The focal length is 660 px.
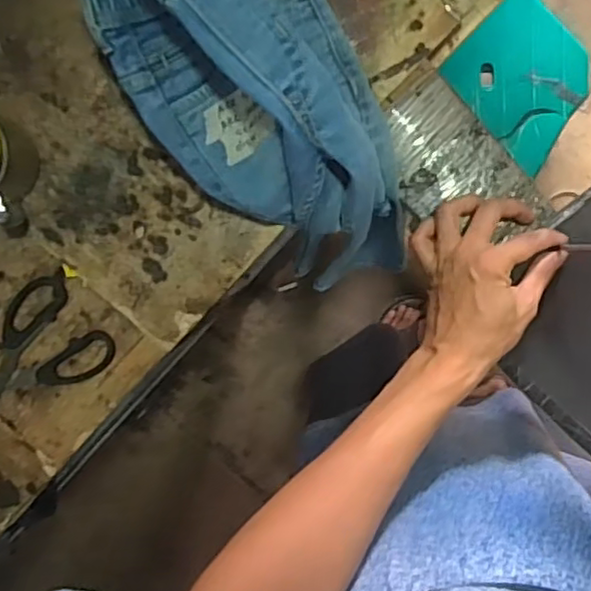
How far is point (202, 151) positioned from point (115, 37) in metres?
0.105

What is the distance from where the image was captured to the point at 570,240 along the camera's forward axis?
0.531m

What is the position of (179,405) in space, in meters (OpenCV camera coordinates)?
(-0.235, 0.237, 1.506)

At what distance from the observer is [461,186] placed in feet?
1.808

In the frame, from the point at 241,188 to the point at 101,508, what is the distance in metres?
1.137

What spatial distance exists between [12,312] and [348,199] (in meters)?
0.324

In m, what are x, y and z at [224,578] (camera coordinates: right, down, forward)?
(-0.039, 0.173, 0.423)

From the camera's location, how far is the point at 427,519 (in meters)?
0.492

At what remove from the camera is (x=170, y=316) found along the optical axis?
0.633 metres

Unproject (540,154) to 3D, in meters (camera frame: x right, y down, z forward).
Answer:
(0.393, -0.225, 0.983)

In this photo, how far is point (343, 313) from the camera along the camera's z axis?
4.884 feet

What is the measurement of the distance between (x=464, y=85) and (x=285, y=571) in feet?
2.511

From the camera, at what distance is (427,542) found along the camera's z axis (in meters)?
0.468

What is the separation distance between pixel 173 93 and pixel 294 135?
0.394ft

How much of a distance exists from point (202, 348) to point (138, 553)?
44.7 centimetres

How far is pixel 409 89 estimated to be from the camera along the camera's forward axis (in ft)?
1.777

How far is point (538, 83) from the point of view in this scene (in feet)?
3.169

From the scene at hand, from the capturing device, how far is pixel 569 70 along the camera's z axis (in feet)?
3.161
